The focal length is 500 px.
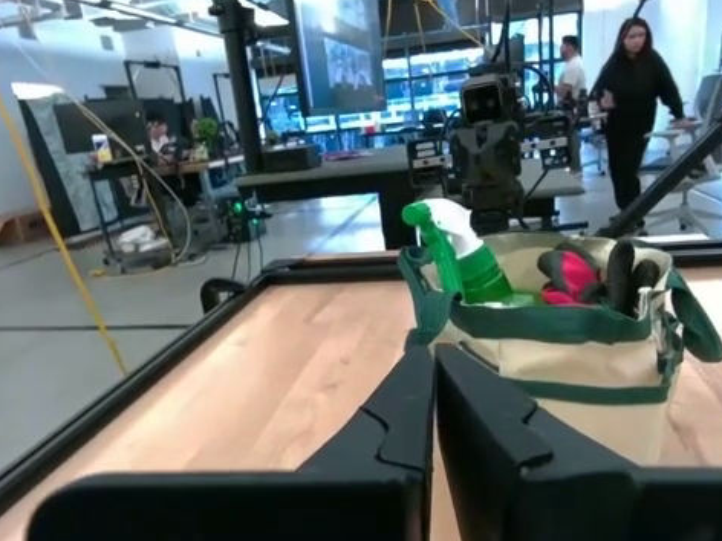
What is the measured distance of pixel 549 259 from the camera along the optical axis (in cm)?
34.8

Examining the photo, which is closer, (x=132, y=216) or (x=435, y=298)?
(x=435, y=298)

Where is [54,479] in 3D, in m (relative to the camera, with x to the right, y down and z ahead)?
(-0.247, 0.168, 0.404)

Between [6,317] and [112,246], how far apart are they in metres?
1.318

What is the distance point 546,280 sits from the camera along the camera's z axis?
0.384 metres

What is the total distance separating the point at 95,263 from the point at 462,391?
542.6cm

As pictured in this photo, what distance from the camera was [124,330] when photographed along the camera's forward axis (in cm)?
315.8

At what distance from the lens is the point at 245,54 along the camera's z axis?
3.823 ft

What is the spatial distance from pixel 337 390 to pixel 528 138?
1.134 feet

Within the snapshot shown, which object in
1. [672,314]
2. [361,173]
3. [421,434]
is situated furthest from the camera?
[361,173]

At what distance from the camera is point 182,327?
308.7cm

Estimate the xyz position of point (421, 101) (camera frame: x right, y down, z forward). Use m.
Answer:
(0.507, -1.405, 4.110)

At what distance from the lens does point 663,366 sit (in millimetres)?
251

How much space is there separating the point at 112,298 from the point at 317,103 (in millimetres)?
3350

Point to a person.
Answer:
(640, 87)

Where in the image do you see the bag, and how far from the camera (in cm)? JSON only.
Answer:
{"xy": [560, 359], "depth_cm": 24.7}

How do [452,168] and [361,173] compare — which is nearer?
[452,168]

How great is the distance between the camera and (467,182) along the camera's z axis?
56.2cm

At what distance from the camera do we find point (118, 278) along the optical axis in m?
4.343
